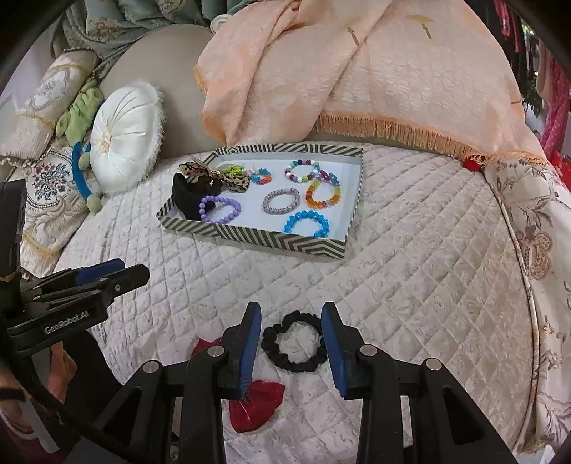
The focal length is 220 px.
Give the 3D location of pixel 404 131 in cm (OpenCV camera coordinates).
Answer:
(25.2, -26.2, 37.4)

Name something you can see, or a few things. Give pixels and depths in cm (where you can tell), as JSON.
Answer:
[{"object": "red bow", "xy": [255, 403], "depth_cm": 16.2}, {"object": "peach fringed blanket", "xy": [375, 71]}, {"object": "black band", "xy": [186, 200]}, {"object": "white round cushion", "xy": [125, 139], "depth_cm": 44.5}, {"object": "leopard bow", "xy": [200, 171], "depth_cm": 35.1}, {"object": "striped tray", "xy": [257, 240], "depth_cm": 29.1}]

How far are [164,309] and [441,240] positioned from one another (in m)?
0.394

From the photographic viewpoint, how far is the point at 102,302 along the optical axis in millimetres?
98

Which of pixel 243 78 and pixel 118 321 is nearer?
pixel 118 321

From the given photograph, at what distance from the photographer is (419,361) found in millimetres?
172

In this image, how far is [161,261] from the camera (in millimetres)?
321

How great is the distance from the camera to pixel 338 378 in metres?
0.073

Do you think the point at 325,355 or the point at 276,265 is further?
the point at 276,265

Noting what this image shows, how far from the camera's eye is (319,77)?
0.334 metres

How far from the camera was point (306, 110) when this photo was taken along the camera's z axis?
393 millimetres

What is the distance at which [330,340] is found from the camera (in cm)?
9.5

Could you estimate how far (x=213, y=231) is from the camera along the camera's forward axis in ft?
1.020

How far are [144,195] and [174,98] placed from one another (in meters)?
0.314

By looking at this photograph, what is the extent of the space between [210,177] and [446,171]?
47.2cm

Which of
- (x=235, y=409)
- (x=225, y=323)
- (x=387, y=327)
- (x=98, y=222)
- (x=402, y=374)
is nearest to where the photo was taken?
(x=402, y=374)

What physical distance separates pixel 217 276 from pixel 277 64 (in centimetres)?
46.1

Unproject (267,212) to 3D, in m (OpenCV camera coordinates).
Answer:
(-0.031, -0.064, 0.338)
